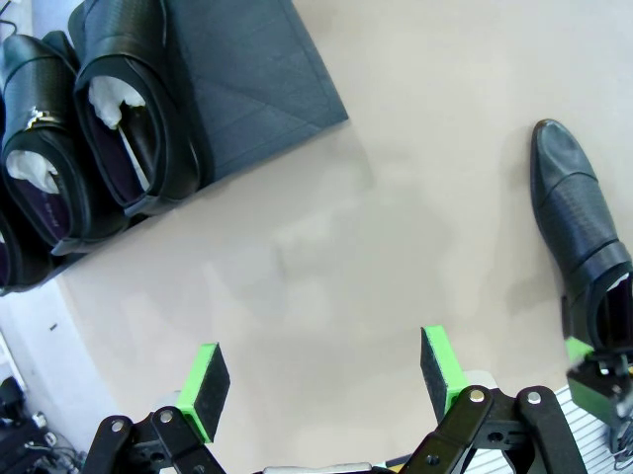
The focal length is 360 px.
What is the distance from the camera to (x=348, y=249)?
37.6 cm

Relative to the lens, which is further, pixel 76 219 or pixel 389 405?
pixel 389 405

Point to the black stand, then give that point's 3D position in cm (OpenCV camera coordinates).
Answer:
(259, 71), at (-5.2, -14.9, 28.5)

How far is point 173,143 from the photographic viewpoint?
9.48 inches

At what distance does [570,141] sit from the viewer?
0.988 feet

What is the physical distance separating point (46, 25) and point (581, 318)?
778 mm

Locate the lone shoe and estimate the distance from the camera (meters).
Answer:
[579,212], 0.285 meters

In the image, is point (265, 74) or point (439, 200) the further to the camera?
point (439, 200)

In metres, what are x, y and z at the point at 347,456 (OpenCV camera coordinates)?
(0.037, 0.280, 0.413)

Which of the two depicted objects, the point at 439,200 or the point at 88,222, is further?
the point at 439,200

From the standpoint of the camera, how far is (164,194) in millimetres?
248

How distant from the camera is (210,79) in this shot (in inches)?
11.31

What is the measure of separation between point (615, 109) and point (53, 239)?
628 millimetres

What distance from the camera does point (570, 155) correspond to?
29.9 centimetres

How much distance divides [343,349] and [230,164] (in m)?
0.232

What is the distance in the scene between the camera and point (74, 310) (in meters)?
0.438

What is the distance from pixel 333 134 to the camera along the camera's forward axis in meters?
0.362

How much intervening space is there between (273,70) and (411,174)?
0.172 m

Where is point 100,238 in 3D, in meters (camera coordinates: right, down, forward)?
(-0.192, -0.004, 0.275)
